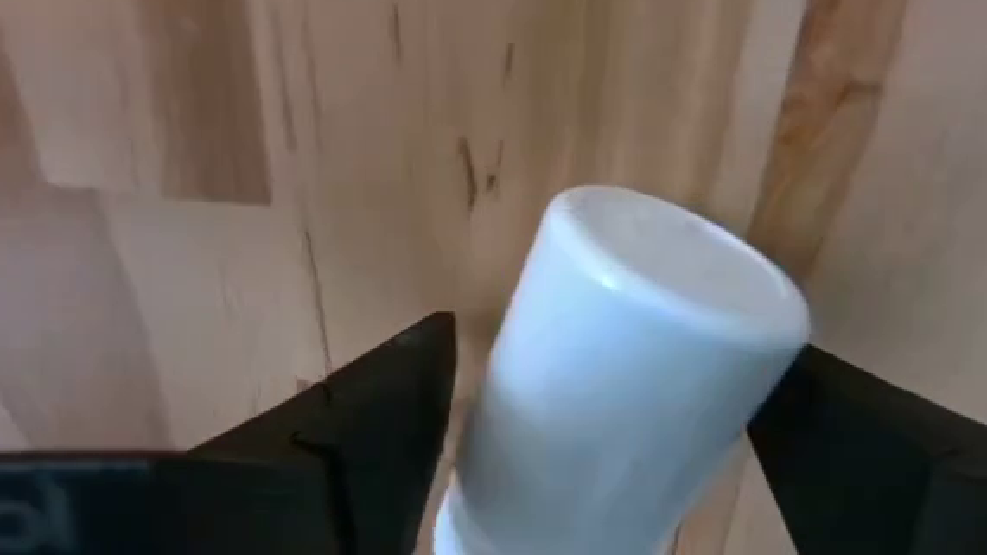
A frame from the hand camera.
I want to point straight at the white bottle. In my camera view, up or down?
up
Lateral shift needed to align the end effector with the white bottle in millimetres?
3 right
